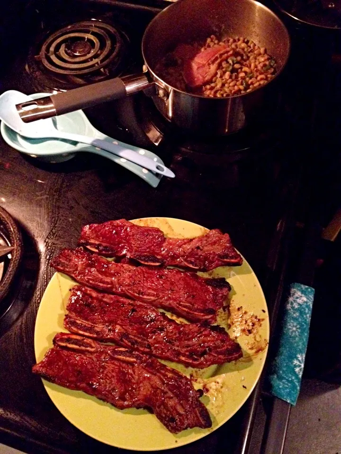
real distance the black handle grip at x=88, y=96 to the stove burner drip pan at x=78, y=55: 22 cm.
the saucepan handle at x=81, y=97 width estimate: 3 cm.
width of the black handle grip: 3 cm.
size winner the grilled short rib at x=148, y=284 or the stove burner drip pan at x=78, y=55: The grilled short rib.
the spoon handle at x=120, y=152 to the saucepan handle at x=81, y=97 dist: 10 cm.
depth reading for the stove burner drip pan at x=78, y=55: 82 cm.
the spoon handle at x=120, y=152 end-to-end length: 17 cm.
